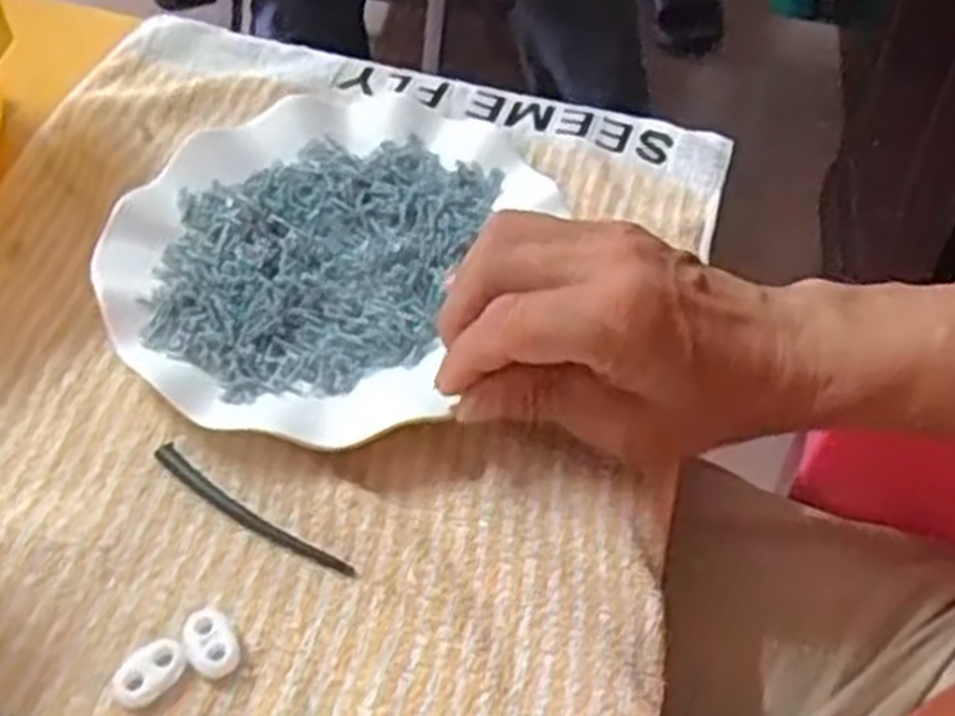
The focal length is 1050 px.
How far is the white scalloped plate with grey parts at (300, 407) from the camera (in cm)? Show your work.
Endpoints: (112, 209), (563, 206)
Actual size ≈ 19.0 cm
Size in pixels = sqrt((563 - 112)^2 + (209 - 206)^2) = 451 px
Distance from the camera = focal length * actual size / size in pixels = 1050 * 19.0 / 451 = 44.2 cm
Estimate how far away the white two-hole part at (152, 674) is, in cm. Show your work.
Endpoints: (115, 703), (180, 644)
Actual size ≈ 2.7 cm
Size in pixels = sqrt((180 - 115)^2 + (703 - 644)^2) = 88 px
Distance from the camera = focal length * actual size / size in pixels = 1050 * 2.7 / 88 = 32.2 cm
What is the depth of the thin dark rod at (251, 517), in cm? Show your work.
Endpoints: (157, 448), (351, 580)
Actual size ≈ 8.2 cm
Size in pixels = sqrt((351 - 157)^2 + (580 - 448)^2) = 235 px
Distance from the camera = focal length * actual size / size in pixels = 1050 * 8.2 / 235 = 36.6 cm
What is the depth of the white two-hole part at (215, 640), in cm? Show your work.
Endpoints: (212, 608), (212, 682)
Actual size ≈ 2.4 cm
Size in pixels = 682 - 608 = 74 px
Distance from the camera = focal length * actual size / size in pixels = 1050 * 2.4 / 74 = 34.1 cm
